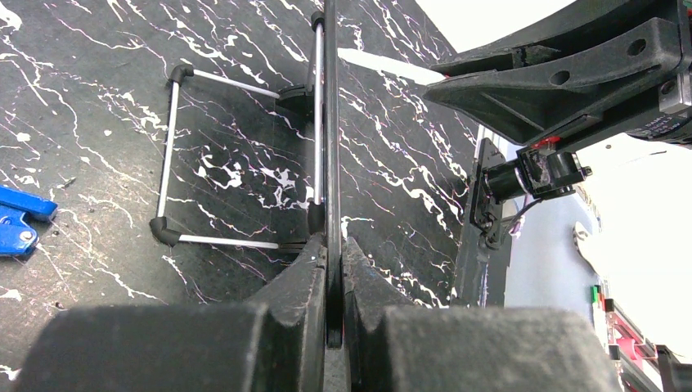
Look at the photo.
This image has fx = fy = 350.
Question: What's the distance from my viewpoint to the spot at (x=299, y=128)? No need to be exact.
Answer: Roughly 38 cm.

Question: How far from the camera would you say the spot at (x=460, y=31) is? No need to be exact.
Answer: 70 cm from the camera.

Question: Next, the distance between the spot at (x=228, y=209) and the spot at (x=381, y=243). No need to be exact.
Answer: It's about 18 cm.

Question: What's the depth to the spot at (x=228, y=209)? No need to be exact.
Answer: Looks like 31 cm.

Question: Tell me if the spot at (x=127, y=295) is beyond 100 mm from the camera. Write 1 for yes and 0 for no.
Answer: 1

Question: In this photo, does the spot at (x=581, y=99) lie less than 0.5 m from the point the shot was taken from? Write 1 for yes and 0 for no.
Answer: 1

